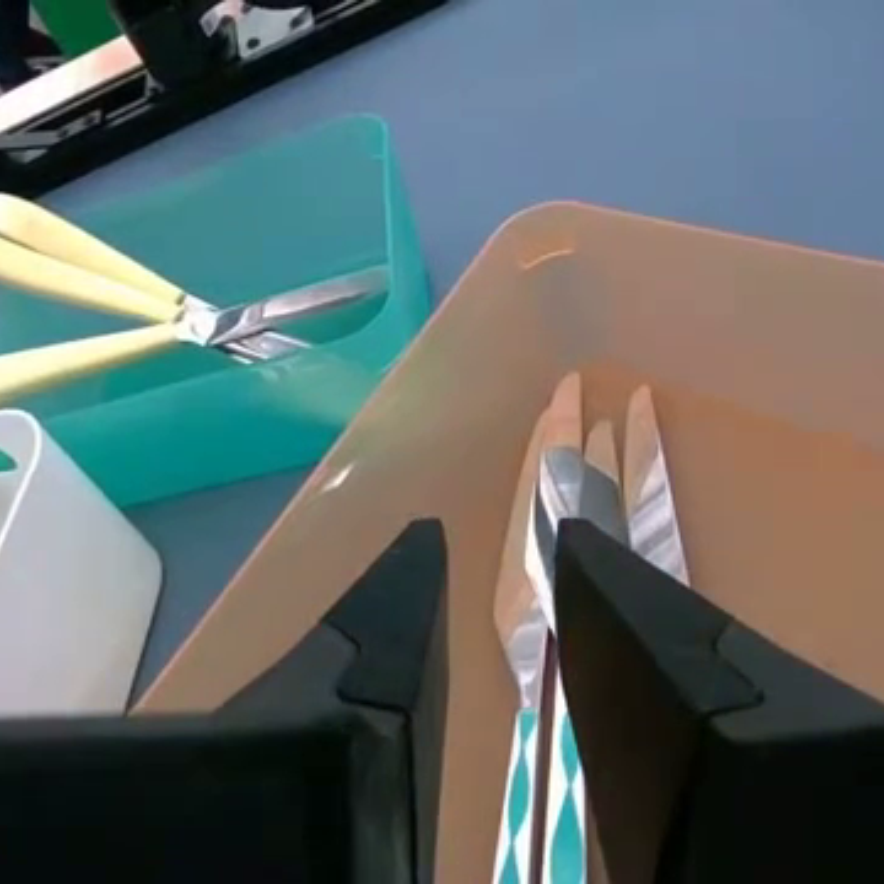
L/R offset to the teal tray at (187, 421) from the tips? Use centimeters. left: 9.3 cm
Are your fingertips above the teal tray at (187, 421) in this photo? no
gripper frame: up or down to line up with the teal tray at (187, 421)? down
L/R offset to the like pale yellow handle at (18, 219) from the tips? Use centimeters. left: 18.6 cm
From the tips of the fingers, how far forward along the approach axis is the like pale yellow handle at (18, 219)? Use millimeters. 266 mm
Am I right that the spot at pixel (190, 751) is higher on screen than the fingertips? no
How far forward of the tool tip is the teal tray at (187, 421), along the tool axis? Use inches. 7.0 in
